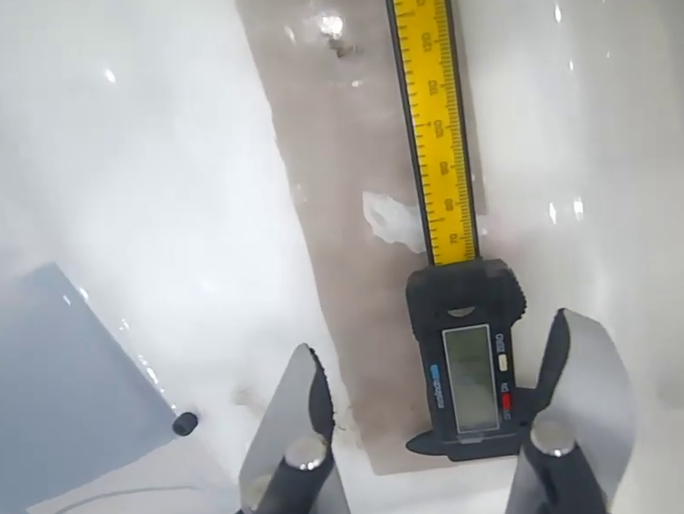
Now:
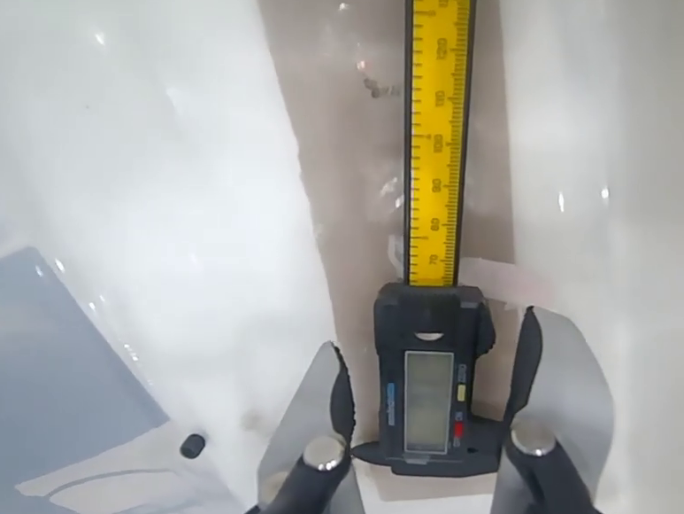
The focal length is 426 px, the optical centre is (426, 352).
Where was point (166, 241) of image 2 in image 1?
[174, 250]
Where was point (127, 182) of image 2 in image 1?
[136, 195]
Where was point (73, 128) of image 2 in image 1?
[85, 146]
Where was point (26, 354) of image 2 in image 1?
[41, 372]
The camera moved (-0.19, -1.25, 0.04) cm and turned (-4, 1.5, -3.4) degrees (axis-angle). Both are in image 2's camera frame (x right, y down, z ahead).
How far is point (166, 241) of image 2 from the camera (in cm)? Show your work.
In image 1: (174, 250)
Lens distortion: too large to triangulate
Estimated depth: about 12.8 cm
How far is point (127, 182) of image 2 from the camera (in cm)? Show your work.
In image 1: (136, 195)
Lens distortion: too large to triangulate
Estimated depth: about 12.0 cm
